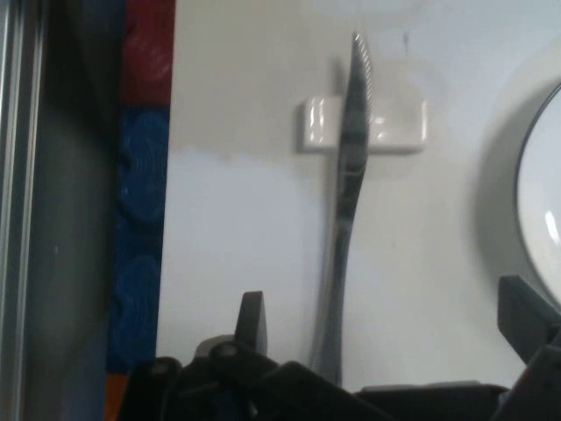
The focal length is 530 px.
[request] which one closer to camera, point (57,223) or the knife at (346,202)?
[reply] the knife at (346,202)
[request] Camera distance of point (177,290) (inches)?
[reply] 13.0 in
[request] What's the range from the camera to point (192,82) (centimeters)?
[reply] 33.7 cm
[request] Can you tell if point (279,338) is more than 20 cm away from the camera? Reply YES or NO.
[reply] YES
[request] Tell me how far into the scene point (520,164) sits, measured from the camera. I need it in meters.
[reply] 0.292 m
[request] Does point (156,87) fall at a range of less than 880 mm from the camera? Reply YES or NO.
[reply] YES
